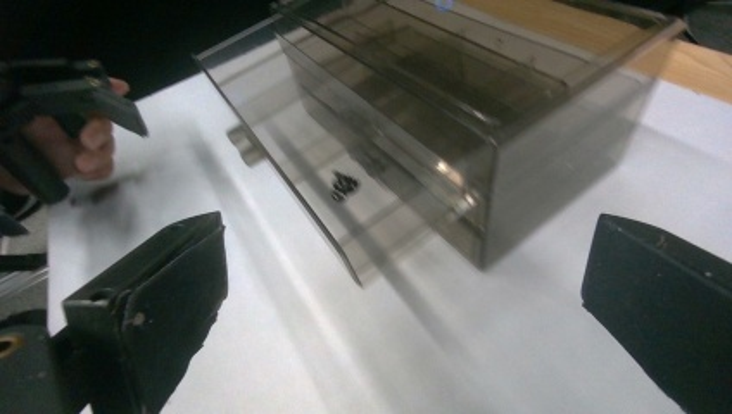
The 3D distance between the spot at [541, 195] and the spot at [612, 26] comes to 10 cm.
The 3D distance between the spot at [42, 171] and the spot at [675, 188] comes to 46 cm.
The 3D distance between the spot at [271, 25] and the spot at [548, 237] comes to 26 cm.
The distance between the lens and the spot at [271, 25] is 29 cm.
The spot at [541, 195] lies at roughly 21 cm from the camera.
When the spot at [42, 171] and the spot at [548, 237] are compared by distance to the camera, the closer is the spot at [548, 237].
